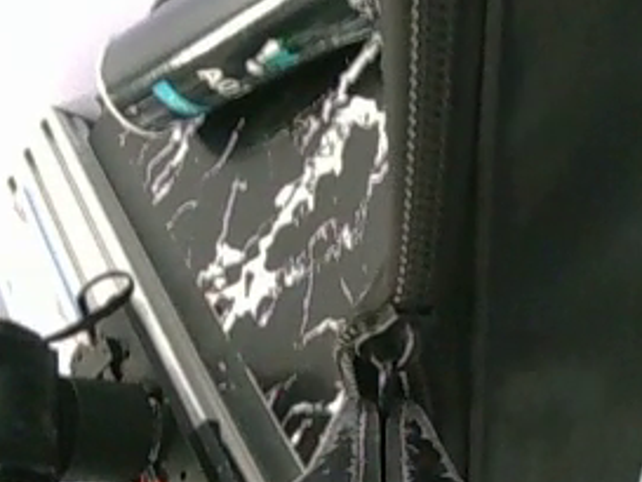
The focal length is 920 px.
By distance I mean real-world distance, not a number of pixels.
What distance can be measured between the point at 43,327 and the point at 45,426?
216 mm

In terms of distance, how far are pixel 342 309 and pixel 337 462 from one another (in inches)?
14.54

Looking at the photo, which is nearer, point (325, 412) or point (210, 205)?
point (325, 412)

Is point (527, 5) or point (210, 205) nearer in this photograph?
point (527, 5)

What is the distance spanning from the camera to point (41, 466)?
1.580 feet

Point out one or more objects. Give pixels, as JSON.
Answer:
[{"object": "bag", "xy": [624, 85]}]

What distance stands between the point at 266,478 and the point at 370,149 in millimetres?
185

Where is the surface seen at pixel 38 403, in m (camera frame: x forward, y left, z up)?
(0.485, 0.146, -0.085)

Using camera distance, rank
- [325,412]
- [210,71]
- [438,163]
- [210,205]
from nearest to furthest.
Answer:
[438,163] < [325,412] < [210,71] < [210,205]

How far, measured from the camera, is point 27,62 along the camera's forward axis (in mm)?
721

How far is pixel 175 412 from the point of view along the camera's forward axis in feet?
1.80

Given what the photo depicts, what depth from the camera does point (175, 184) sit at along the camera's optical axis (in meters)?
0.62

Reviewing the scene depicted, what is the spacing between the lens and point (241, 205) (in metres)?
0.56

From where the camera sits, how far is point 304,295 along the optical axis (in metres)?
0.50

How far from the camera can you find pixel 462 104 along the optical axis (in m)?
0.12

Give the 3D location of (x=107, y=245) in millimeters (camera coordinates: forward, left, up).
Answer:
(654, 147, -4)

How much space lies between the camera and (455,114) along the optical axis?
11.8 centimetres

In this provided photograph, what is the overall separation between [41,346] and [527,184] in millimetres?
411
